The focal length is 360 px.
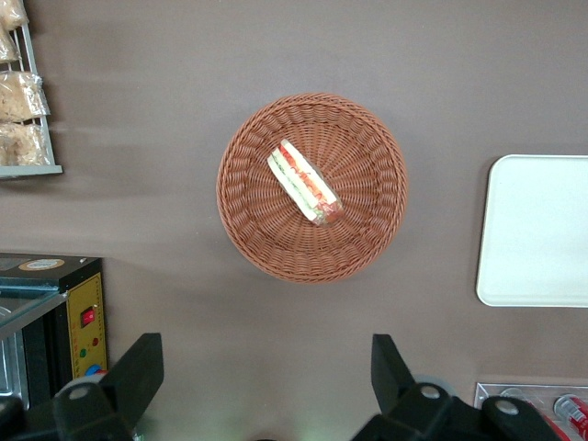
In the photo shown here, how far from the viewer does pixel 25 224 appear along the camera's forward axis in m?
0.619

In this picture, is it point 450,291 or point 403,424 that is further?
point 450,291

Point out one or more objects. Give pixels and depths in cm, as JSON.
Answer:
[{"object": "cream rectangular tray", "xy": [537, 230], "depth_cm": 61.0}, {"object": "round reddish-brown wicker basket", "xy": [248, 230], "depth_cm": 58.6}]

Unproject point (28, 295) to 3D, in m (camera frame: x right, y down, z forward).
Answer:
(-0.386, 0.101, 0.509)

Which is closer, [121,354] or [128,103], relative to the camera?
[128,103]

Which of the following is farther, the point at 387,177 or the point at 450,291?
the point at 450,291

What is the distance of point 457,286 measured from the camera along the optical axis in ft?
2.074

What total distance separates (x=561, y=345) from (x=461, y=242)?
0.281 m

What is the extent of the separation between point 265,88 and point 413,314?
46.9cm

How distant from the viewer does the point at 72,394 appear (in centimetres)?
10.4

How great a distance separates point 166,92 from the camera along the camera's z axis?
1.885 ft

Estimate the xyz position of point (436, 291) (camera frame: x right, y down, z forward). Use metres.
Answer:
(0.251, 0.119, 0.635)

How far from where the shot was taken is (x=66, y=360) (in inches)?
21.14

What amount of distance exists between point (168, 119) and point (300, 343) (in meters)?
0.453

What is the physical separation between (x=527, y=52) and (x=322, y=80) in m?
0.324

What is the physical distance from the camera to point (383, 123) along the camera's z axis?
0.580 metres

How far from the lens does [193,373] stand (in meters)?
0.670

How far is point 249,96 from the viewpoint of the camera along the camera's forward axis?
57.4 cm
